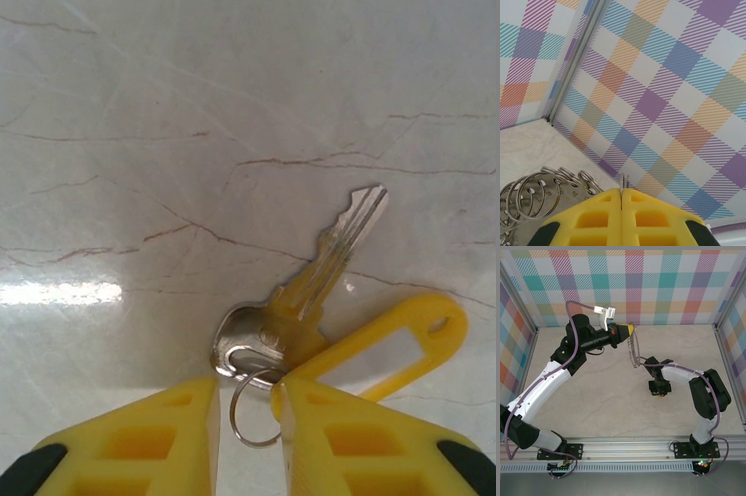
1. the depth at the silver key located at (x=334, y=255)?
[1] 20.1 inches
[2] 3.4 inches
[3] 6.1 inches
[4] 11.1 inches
2
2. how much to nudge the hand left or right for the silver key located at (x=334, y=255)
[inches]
right 0.7 inches
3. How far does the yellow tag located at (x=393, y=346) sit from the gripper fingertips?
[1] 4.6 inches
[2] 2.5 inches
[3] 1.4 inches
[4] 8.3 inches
3
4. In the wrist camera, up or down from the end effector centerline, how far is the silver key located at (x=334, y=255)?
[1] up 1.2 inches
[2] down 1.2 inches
1
